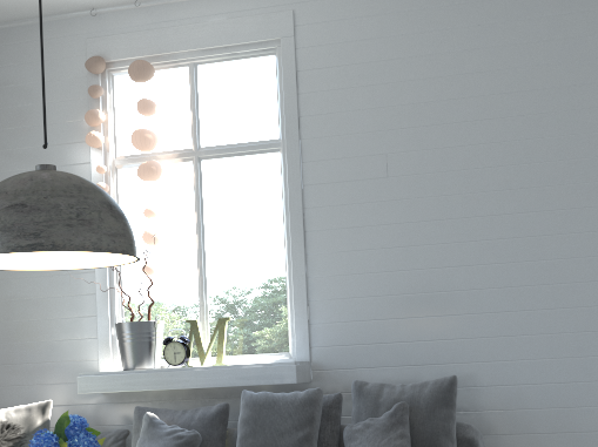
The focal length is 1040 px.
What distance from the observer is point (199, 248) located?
6947mm

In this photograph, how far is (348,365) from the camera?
21.3 ft

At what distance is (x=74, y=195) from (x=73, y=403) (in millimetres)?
3922

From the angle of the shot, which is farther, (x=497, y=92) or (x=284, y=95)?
(x=284, y=95)

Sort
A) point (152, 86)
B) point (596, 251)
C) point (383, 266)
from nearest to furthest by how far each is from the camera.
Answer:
point (596, 251) < point (383, 266) < point (152, 86)

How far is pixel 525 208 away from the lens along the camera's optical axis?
6.25m

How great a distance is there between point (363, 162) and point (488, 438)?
189cm

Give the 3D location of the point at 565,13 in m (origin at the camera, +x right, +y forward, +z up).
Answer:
(1.61, 6.31, 1.27)

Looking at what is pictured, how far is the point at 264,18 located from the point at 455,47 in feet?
4.18

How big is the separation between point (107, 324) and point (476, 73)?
2.92 m

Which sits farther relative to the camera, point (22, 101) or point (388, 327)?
point (22, 101)

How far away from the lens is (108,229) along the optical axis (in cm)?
346

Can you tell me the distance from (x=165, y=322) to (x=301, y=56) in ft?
6.42

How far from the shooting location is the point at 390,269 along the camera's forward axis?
6.47 m

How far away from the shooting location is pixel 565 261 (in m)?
6.13

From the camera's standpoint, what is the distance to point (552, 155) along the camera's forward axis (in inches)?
245

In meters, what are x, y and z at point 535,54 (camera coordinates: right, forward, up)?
(1.43, 6.34, 1.02)

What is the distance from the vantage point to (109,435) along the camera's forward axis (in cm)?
649

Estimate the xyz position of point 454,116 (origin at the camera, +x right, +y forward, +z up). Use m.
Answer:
(0.96, 6.46, 0.66)

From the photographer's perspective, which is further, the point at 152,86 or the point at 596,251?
the point at 152,86

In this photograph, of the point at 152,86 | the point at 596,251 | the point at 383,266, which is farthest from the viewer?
the point at 152,86

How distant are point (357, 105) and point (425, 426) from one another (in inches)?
83.5

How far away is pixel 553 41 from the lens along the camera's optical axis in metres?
6.31
